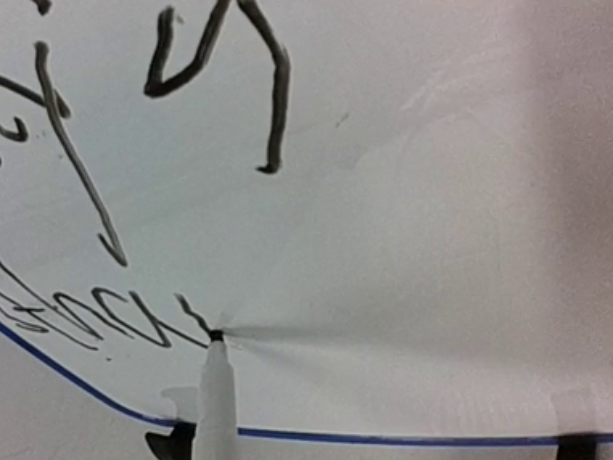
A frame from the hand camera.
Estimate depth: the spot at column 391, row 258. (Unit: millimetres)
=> 104 mm.
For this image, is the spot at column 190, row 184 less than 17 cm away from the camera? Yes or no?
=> Yes.
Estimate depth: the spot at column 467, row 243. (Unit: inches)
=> 3.8 in.
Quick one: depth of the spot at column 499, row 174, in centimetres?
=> 8.1 cm.
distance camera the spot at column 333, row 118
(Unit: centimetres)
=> 7.9 cm.
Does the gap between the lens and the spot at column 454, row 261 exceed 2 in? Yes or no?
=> Yes.
